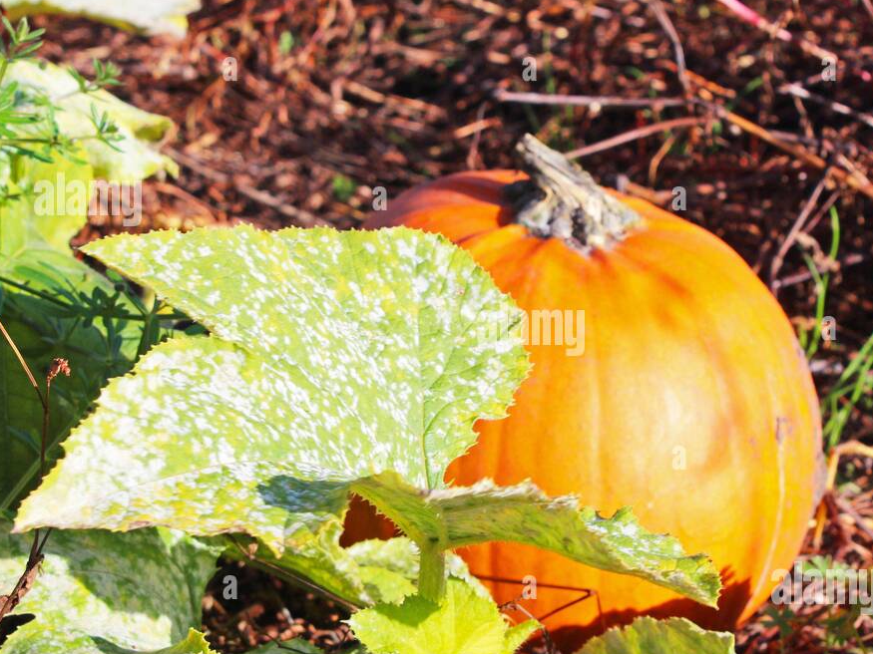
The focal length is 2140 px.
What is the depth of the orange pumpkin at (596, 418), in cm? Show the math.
Endpoints: (531, 134), (661, 616)
Physical span ≈ 24.1 cm
Span in pixels = √((661 − 531)² + (616 − 134)²) = 499 px
Depth = focal length × physical span / span in pixels = 2140 × 24.1 / 499 = 103.4 cm
